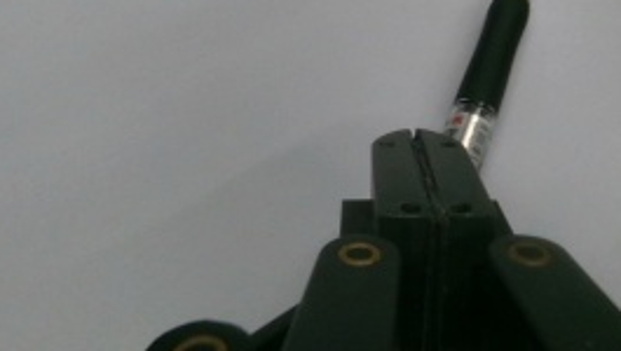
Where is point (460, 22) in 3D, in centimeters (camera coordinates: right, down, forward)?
(4.4, -4.5, 14.3)

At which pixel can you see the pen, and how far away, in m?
(490, 64), 0.127 m

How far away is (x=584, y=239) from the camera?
118 mm

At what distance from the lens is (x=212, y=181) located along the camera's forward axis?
5.10 inches

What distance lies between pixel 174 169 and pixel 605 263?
10.7 centimetres

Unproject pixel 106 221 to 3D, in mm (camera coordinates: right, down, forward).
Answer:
(-48, 11, 128)

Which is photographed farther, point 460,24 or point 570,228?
point 460,24

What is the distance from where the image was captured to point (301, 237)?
0.402 feet

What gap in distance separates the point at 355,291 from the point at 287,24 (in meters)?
0.101

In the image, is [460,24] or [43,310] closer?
[43,310]

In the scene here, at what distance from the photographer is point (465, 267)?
7.5 centimetres

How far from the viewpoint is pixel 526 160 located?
12.6cm

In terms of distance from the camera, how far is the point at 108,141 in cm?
13.6

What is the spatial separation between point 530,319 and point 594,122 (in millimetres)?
92

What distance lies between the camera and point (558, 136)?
128 mm

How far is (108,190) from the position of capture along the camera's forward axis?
0.130 metres
